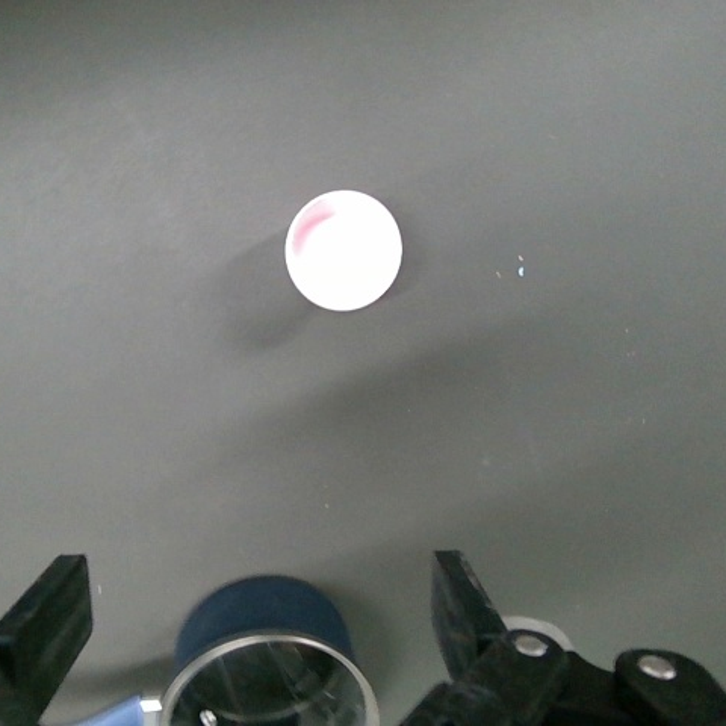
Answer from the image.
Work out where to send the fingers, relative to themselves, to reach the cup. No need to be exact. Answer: Right: 0.04 m, up: 0.12 m, forward: 0.26 m
